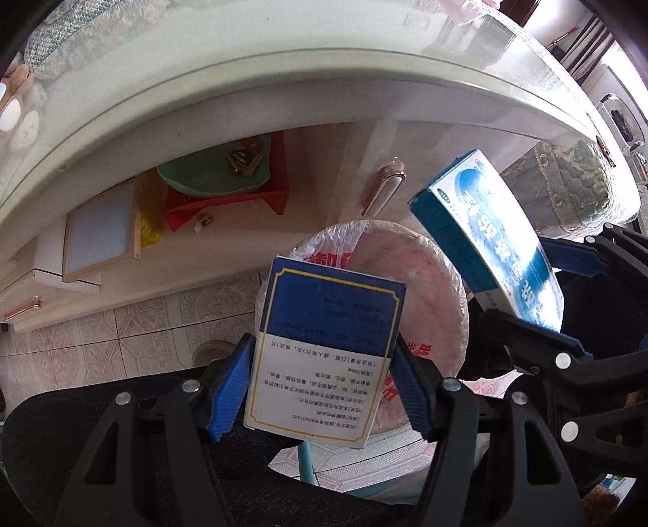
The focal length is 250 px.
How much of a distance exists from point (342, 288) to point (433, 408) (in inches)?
2.40

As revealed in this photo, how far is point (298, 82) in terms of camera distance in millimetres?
76

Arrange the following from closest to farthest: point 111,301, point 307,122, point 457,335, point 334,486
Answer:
point 307,122 → point 457,335 → point 111,301 → point 334,486

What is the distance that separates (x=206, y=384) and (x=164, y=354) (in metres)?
0.513

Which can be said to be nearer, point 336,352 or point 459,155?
point 336,352

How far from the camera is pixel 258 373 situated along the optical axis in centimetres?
10.3

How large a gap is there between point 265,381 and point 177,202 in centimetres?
36.7

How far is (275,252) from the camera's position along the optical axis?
41.9cm

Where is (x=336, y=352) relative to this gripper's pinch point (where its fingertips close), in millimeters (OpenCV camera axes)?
(7, -1, -27)

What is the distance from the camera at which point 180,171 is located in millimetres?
352

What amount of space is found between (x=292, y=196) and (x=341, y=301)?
0.370 metres

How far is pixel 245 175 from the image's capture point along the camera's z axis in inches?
16.30

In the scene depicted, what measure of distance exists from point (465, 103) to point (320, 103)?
82 millimetres

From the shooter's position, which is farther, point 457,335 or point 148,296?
point 148,296

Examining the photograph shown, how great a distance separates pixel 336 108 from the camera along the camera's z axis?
0.102 m

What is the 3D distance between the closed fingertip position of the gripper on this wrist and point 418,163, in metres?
0.217

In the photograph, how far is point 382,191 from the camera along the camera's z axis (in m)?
0.263

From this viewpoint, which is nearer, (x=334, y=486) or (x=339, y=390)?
(x=339, y=390)

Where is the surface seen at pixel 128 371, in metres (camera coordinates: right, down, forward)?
(-0.472, 0.240, 0.439)

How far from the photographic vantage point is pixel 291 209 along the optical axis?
43.3 cm

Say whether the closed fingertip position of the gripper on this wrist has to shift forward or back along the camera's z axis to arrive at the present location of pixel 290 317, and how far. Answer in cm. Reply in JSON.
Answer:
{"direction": "back", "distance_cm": 2.5}

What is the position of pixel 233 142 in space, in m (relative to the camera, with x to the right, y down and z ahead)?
(-0.173, -0.258, 0.424)

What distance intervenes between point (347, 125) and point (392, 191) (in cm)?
10.5

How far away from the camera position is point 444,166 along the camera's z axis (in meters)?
0.252

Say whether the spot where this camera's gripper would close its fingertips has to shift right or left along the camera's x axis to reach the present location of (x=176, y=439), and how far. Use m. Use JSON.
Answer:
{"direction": "left", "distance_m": 0.040}

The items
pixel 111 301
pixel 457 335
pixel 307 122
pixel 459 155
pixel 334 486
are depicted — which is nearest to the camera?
pixel 307 122

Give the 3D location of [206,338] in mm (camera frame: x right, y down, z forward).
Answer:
(-242, 140, 477)
